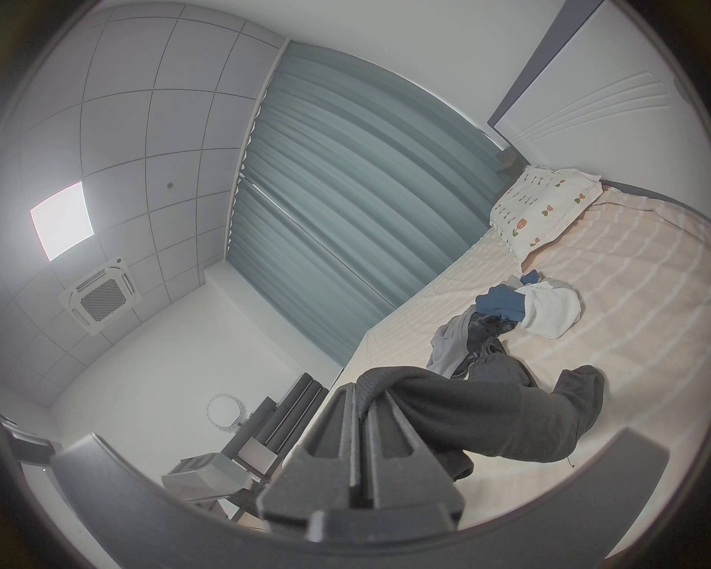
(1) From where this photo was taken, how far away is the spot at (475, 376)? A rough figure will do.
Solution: Somewhere near 0.4 m.
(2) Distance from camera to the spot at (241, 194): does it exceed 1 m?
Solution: Yes
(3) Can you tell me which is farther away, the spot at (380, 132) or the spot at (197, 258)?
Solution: The spot at (197, 258) is the farther one.
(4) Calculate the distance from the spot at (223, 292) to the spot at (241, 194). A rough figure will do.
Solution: Around 1.6 m.
